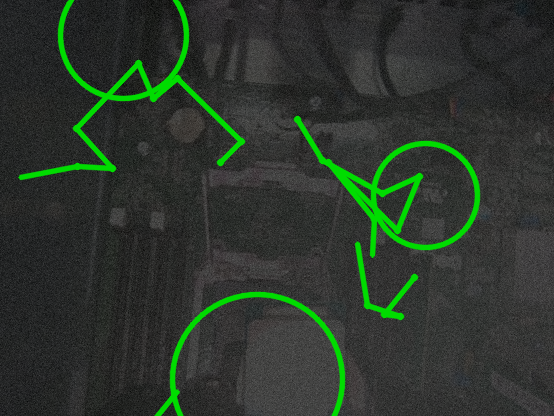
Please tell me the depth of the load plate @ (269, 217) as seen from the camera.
195 mm
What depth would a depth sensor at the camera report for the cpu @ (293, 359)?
145 mm
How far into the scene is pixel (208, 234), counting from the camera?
191 mm
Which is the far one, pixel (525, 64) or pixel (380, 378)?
pixel (525, 64)
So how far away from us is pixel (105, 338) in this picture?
187 mm
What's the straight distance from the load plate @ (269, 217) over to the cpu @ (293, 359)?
78 mm
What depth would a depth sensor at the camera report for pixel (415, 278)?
176 mm
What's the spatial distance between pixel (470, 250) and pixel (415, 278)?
47 mm
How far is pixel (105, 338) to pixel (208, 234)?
80 mm
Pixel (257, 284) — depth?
187 mm
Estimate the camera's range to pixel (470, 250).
196 mm
